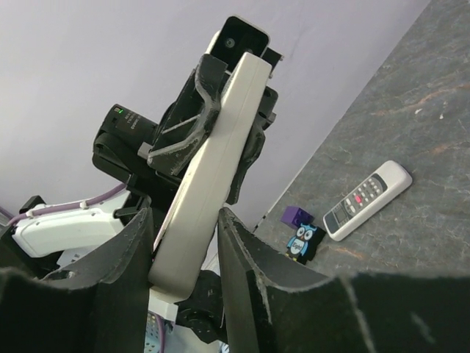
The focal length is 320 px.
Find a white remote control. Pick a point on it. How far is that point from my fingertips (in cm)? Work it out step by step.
Where the fingertips would meet: pixel (185, 213), depth ≈ 15.0 cm
White remote control: pixel (386, 183), depth ≈ 42.4 cm
Forward = object depth − fingertip depth = 42.4 − 15.0 = 27.4 cm
Right of the fingertips ≈ 26.7 cm
Down from the fingertips ≈ -0.9 cm
Total distance = √(forward² + right² + down²) = √(27.4² + 26.7² + (-0.9)²) = 38.3 cm
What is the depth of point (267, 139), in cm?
74.2
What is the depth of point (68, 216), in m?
0.402
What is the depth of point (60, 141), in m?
0.719
